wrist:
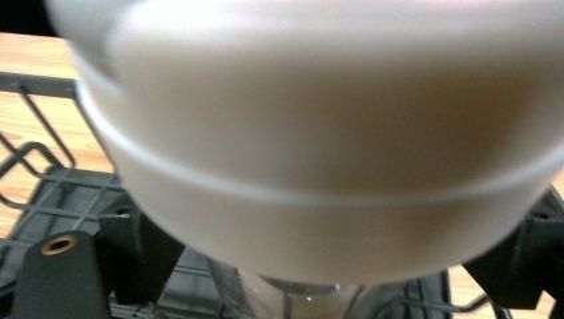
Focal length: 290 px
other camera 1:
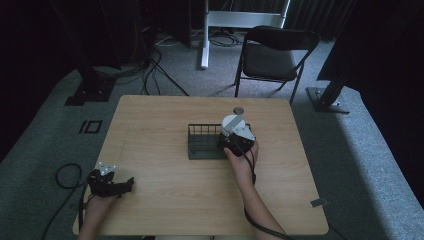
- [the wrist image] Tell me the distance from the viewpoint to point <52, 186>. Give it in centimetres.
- 17.0cm
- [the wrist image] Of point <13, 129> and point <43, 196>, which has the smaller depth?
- point <43, 196>
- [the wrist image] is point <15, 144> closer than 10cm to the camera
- no
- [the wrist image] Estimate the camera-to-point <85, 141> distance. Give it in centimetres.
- 25.3cm
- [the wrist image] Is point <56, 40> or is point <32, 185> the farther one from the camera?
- point <56, 40>
